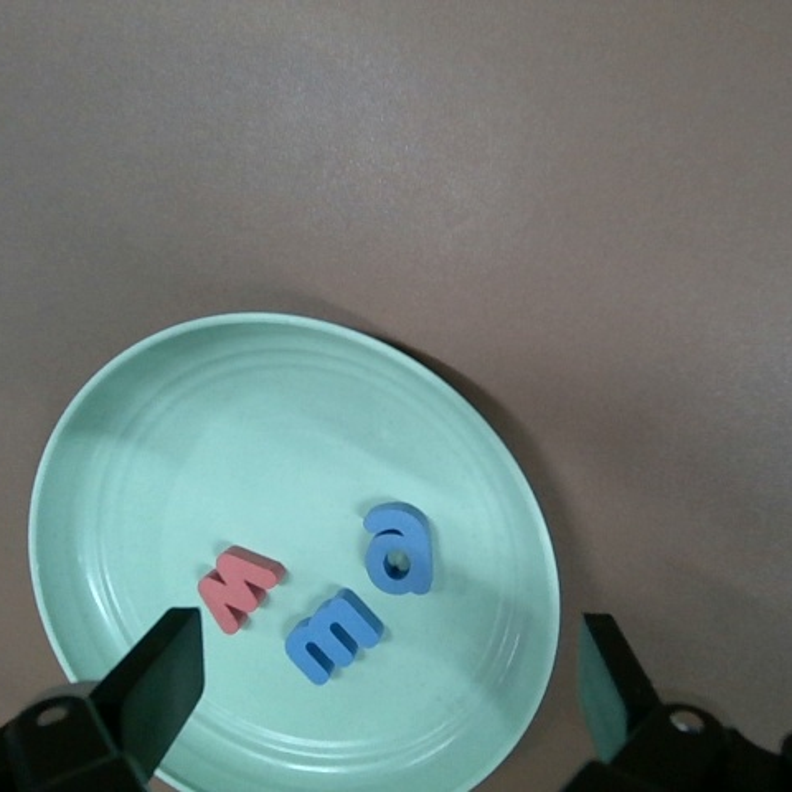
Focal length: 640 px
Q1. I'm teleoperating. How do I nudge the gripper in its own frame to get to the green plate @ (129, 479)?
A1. Left: 11.1 centimetres, up: 2.4 centimetres, forward: 9.2 centimetres

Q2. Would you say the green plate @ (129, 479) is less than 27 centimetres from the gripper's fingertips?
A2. Yes

